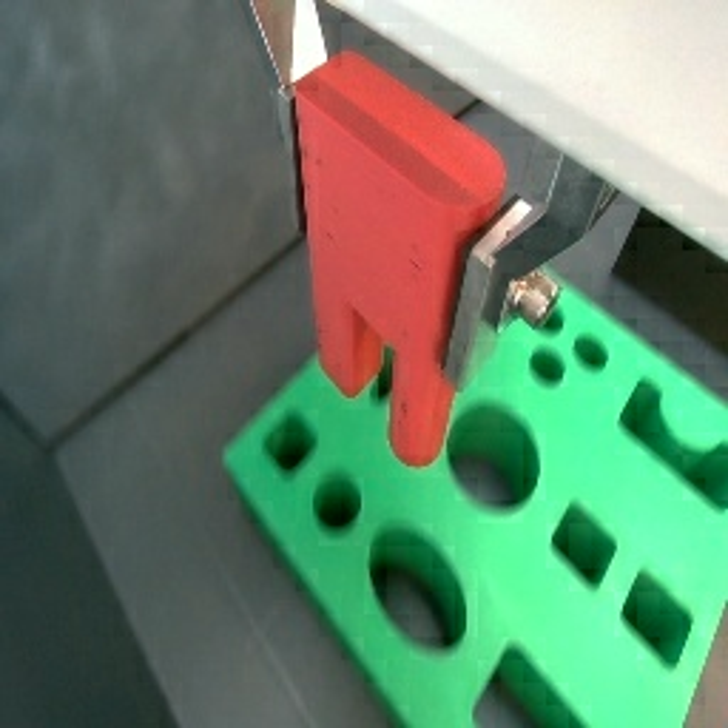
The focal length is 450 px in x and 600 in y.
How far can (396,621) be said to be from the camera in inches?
10.24

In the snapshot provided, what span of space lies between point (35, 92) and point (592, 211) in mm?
356

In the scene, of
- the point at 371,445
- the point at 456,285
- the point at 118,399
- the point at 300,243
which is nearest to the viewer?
the point at 456,285

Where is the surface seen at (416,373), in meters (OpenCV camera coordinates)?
(0.021, 0.002, 0.151)

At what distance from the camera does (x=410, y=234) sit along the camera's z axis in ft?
0.394

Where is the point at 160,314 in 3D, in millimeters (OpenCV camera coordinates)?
(-153, -31, 348)

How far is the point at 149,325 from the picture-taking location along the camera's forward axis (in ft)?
1.130

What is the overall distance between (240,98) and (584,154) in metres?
0.358

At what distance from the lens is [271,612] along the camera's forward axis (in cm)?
26.6

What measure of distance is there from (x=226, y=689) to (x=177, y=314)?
0.210 m

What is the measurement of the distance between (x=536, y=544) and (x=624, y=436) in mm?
79

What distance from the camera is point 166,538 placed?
0.288 m

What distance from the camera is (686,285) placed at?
34.4 centimetres

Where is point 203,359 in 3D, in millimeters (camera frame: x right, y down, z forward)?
(-120, -5, 352)

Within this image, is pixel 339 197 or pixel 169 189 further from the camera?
pixel 169 189

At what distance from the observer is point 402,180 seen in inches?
4.47

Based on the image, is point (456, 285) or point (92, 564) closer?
point (456, 285)

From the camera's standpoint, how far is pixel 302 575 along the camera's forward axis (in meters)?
0.231

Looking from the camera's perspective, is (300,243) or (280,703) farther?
(300,243)

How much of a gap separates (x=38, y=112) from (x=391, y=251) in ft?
0.989

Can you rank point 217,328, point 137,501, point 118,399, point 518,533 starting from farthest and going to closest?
point 217,328 → point 118,399 → point 137,501 → point 518,533

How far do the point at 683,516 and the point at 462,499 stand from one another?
0.389ft

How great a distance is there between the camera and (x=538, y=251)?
10.0 centimetres
